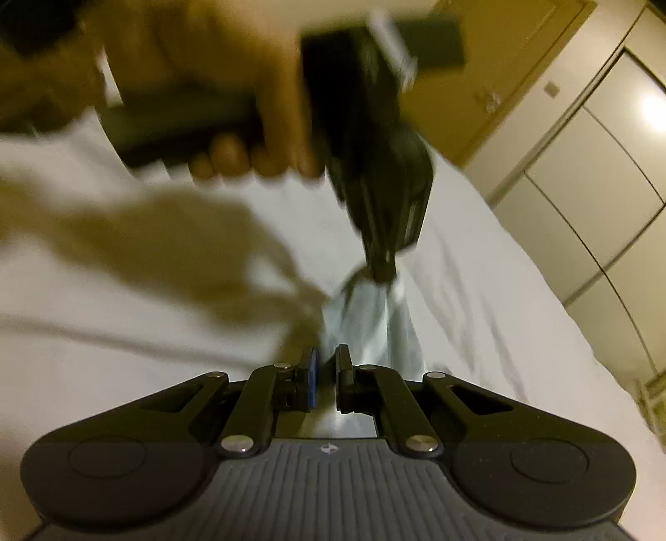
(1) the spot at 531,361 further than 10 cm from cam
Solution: Yes.
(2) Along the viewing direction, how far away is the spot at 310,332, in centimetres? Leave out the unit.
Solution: 17
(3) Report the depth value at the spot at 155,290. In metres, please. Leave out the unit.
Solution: 0.13
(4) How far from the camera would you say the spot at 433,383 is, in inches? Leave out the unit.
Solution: 3
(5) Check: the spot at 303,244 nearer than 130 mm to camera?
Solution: No.
